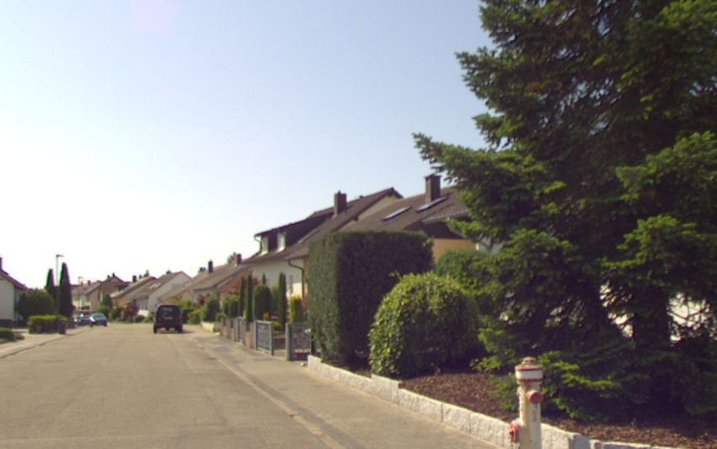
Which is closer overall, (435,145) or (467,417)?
(467,417)

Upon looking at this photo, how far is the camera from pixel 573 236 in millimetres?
10212

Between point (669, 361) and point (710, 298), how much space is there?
0.78 meters

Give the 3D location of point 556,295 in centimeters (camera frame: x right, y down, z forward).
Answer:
(222, 78, 938)

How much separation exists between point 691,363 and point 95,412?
8.63 meters

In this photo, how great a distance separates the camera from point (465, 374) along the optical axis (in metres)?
14.4

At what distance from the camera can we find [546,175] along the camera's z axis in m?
9.82

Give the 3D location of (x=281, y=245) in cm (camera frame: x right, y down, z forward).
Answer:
(-543, 149, 6008)

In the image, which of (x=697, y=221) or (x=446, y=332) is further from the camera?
(x=446, y=332)

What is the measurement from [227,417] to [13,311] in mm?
66993

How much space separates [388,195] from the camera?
5514cm

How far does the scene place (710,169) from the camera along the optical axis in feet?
27.4

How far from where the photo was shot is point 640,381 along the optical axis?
28.8 ft

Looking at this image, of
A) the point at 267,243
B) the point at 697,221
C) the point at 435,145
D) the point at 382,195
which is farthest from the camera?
the point at 267,243

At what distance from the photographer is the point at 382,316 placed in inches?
665

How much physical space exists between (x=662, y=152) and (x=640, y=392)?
9.70 feet

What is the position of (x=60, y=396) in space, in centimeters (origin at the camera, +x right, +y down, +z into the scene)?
(-541, 304, 1525)

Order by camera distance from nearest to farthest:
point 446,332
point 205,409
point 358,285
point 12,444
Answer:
point 12,444 < point 205,409 < point 446,332 < point 358,285

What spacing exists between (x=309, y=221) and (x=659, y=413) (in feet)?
192

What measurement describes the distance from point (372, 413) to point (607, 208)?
473cm

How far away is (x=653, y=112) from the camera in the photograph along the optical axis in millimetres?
10465

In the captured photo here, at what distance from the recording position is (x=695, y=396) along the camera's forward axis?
29.1ft

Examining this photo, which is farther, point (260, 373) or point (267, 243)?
point (267, 243)
